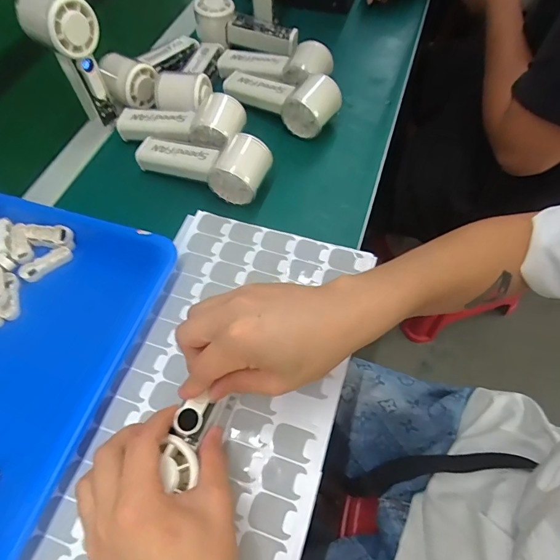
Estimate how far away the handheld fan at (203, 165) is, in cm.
45.1
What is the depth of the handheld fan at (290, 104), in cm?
51.2
